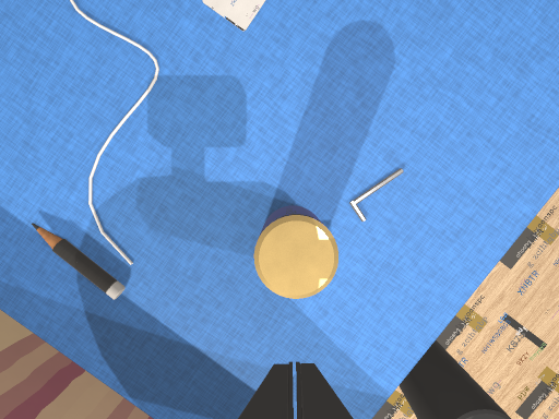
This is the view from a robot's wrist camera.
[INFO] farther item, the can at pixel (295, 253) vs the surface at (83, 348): The surface at (83, 348)
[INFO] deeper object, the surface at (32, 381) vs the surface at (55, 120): The surface at (32, 381)
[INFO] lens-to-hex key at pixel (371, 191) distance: 16.4 inches
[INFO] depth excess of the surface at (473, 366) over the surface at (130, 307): 31.9 inches
